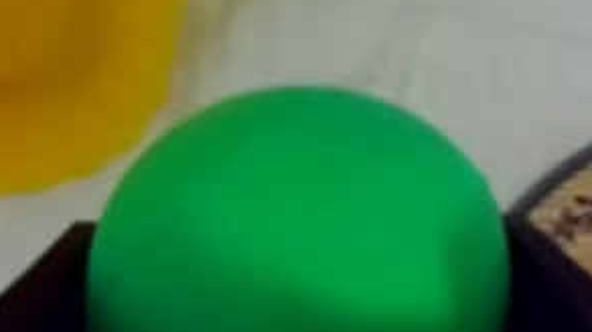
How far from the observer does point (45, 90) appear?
0.347 m

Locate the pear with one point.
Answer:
(294,264)

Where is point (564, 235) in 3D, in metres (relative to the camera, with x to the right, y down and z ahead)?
(0.139, 0.038, 0.391)

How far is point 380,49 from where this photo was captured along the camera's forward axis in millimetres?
375

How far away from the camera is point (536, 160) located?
39.4cm

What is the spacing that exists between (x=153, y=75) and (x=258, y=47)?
123 mm

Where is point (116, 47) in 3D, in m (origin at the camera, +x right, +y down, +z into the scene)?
(-0.072, -0.047, 0.309)

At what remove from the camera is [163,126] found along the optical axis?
0.363 metres

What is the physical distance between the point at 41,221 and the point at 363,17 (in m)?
0.184

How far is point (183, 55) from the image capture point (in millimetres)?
362

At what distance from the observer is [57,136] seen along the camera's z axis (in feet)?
0.915

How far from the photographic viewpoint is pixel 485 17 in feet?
1.245

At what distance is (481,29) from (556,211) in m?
0.101

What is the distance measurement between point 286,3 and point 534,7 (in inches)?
5.01

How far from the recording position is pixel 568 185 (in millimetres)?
385
